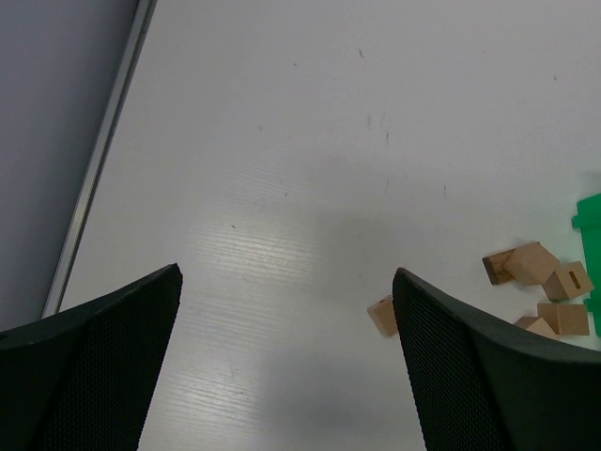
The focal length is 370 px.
To close up the packing gap between the gripper and the slotted block at x=535, y=324, which direction should the slotted block at x=535, y=324 be pushed, as seen from the camera, right or left?
A) left
B) right
A)
Does hugging the left side of the frame give less or more clearance from the cube at x=568, y=319 than hugging the right side?
A) less
B) more
B)
